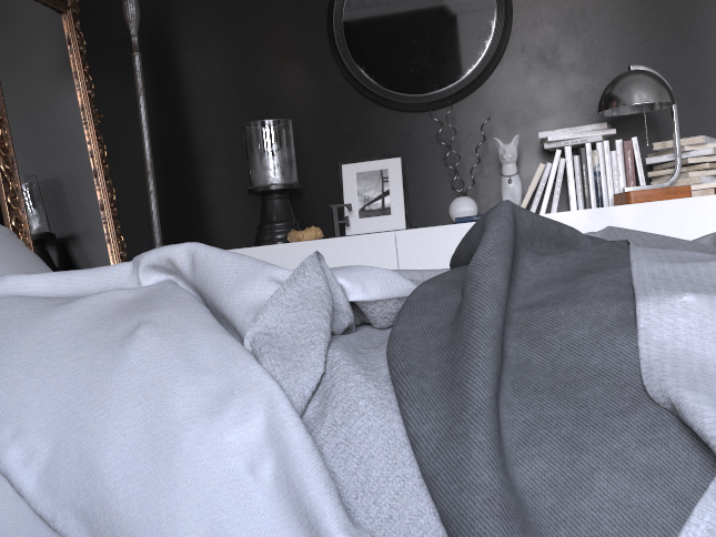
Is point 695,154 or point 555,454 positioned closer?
point 555,454

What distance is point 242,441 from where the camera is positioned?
1132 mm

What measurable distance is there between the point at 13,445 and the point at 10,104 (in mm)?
2966

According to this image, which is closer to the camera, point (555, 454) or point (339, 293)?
point (555, 454)

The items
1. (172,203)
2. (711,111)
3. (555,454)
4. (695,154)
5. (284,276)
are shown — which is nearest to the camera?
(555,454)

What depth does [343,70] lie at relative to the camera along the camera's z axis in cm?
502

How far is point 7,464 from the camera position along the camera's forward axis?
1219mm

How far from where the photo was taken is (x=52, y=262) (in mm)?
3982

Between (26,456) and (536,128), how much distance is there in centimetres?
400

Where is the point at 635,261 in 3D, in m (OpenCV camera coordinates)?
(0.37, -0.01, 1.31)

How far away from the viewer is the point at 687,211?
414 cm

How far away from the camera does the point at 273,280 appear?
55.5 inches

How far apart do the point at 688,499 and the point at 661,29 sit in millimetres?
4206

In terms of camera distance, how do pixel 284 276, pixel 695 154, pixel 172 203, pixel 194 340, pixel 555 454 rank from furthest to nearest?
pixel 172 203 → pixel 695 154 → pixel 284 276 → pixel 194 340 → pixel 555 454

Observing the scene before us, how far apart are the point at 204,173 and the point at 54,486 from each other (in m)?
4.11

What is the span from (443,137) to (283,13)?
1048 mm

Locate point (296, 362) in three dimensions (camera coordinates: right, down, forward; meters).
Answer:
(-0.08, 0.12, 1.23)

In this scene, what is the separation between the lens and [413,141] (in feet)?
16.4

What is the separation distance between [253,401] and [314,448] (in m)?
0.11

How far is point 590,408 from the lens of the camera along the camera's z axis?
1044 millimetres

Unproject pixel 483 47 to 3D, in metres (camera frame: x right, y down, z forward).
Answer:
(0.61, -1.08, 4.90)

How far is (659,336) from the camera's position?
1090mm
